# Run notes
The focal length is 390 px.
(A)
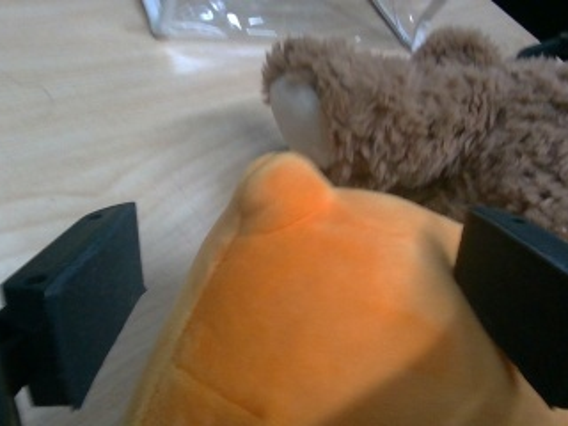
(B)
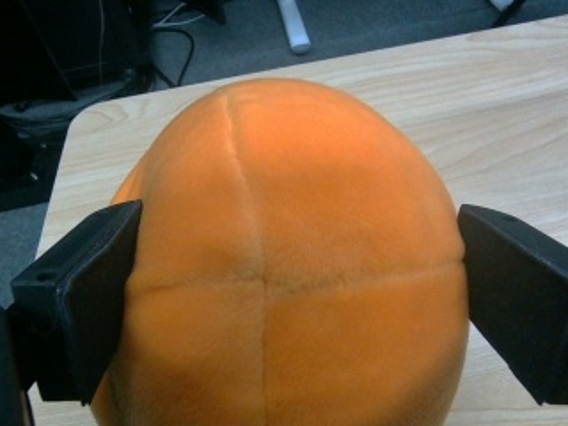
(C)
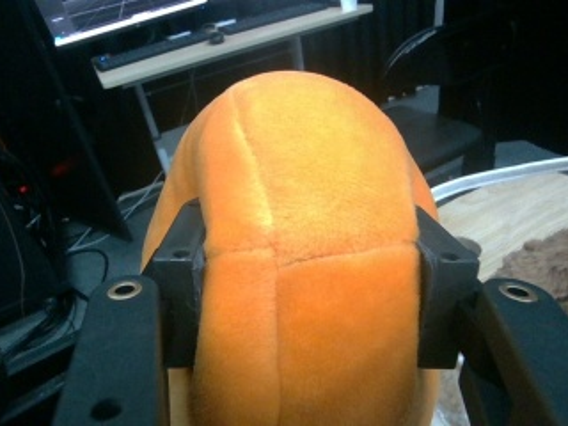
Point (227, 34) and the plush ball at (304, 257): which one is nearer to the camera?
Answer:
the plush ball at (304, 257)
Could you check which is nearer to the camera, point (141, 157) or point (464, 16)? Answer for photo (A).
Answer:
point (141, 157)
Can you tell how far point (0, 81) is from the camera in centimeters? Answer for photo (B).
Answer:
109.6 cm
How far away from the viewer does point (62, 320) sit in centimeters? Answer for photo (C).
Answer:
140.4 cm
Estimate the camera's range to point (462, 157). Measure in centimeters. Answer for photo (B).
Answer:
23.8 cm
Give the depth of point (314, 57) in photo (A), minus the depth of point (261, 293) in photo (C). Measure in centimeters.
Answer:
9.2 cm
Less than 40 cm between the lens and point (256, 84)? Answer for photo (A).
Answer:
yes
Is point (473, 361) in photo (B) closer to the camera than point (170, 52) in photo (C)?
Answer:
yes
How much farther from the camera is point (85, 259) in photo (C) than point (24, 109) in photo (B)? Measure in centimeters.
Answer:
42.5 cm
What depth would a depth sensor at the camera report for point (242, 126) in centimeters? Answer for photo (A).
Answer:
23.4 cm
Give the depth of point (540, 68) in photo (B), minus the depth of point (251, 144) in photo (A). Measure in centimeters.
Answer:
5.0 cm
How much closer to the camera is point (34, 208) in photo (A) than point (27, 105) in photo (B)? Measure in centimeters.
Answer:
110.9 cm
